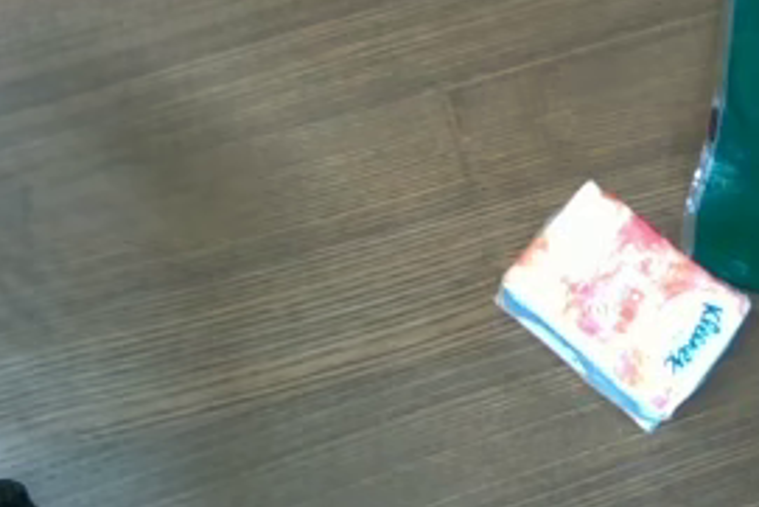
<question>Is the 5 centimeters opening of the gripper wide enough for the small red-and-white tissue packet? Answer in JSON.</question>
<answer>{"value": false}</answer>
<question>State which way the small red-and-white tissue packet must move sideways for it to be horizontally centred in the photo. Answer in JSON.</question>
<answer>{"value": "left"}</answer>
